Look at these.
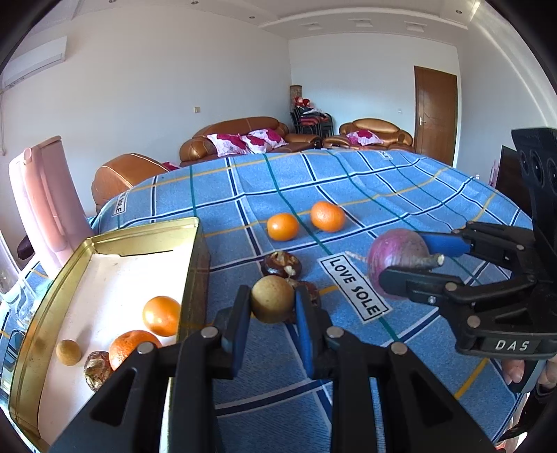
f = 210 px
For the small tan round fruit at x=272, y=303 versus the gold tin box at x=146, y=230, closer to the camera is the small tan round fruit.
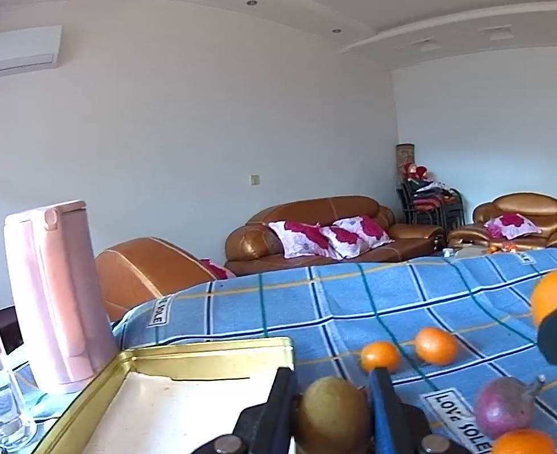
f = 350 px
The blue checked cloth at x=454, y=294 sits 0.46 meters from the camera.
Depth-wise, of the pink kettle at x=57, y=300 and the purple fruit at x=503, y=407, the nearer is the purple fruit.
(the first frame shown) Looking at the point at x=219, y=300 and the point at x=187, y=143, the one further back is the point at x=187, y=143.
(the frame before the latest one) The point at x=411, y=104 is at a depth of 2.72 meters.
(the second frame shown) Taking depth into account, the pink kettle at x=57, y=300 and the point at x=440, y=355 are 0.40 meters apart.
